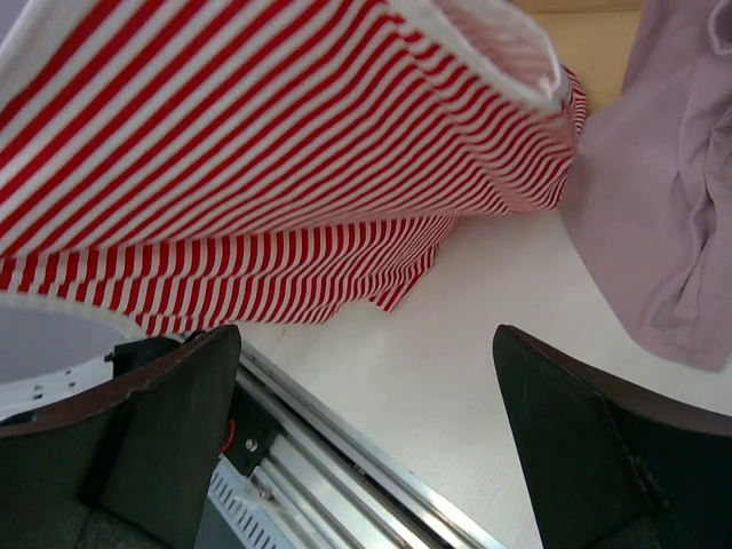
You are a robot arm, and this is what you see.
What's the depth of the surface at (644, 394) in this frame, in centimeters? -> About 9 cm
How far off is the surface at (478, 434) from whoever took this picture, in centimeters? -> About 40 cm
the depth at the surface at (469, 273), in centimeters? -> About 47 cm
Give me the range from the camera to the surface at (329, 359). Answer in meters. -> About 0.52 m
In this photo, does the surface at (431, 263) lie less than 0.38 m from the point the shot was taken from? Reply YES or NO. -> NO
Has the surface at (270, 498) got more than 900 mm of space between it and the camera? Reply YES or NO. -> NO
